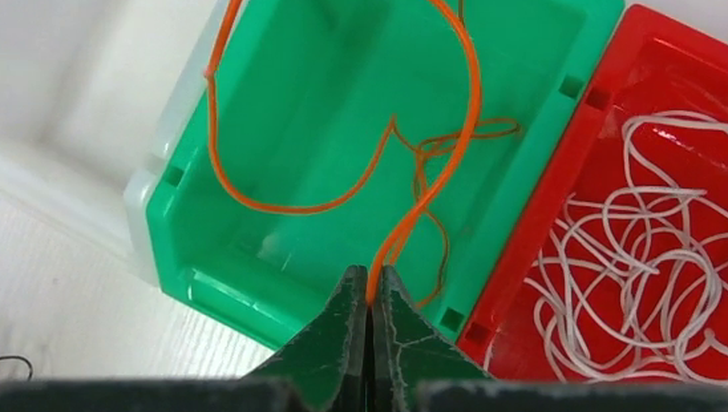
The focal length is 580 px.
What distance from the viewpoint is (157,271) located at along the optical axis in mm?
244

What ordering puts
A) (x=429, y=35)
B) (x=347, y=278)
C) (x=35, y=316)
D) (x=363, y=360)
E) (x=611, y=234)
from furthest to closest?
(x=35, y=316) > (x=429, y=35) > (x=611, y=234) > (x=347, y=278) > (x=363, y=360)

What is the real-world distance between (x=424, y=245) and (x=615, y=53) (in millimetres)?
120

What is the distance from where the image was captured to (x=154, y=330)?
0.292 metres

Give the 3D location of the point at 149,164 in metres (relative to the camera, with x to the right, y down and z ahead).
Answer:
(-0.079, -0.015, 0.213)

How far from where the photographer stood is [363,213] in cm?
27.7

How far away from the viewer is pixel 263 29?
0.208 metres

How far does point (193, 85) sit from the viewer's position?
21.2cm

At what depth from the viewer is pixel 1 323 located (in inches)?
11.94

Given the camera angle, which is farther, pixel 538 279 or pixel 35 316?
pixel 35 316

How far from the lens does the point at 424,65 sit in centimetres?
27.5

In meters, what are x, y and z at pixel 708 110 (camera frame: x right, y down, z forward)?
(0.131, -0.036, 0.214)

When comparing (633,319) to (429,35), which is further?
(429,35)

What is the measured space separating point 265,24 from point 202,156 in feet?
0.173

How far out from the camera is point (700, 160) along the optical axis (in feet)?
0.831

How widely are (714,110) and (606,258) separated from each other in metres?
0.078

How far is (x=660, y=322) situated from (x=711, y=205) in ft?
0.185
